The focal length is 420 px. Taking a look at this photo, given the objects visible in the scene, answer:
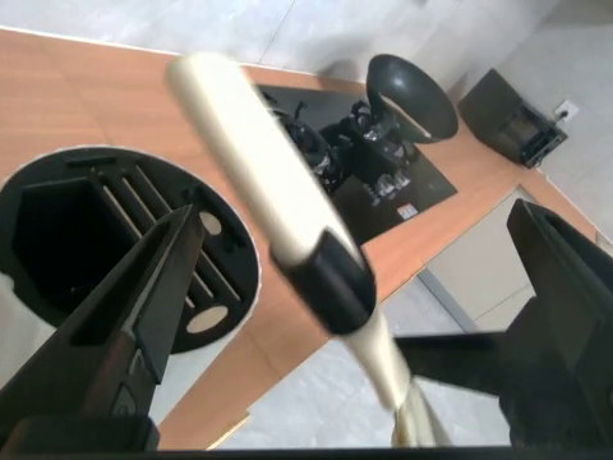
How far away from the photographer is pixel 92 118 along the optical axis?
57.1 centimetres

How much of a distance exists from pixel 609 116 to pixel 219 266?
190.4cm

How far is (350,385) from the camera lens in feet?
5.39

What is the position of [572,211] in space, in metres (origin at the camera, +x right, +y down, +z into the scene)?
(1.110, -0.078, 1.675)

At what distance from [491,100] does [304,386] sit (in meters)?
1.28

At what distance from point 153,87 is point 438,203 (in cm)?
64.5

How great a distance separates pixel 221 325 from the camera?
0.725ft

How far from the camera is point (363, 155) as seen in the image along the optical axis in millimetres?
764

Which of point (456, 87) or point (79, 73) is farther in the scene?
point (456, 87)

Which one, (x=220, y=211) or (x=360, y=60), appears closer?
(x=220, y=211)

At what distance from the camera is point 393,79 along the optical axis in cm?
105.5

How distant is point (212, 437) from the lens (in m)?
0.39

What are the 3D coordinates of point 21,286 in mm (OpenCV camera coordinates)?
(-125, 25, 187)

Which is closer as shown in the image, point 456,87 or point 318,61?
point 318,61

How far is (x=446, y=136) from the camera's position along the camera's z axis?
3.329ft

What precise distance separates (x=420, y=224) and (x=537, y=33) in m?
1.36

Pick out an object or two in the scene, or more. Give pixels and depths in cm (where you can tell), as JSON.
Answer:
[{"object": "gas hob", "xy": [354, 141], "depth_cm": 76.3}, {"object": "knife", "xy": [254, 173]}]

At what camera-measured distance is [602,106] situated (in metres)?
1.60
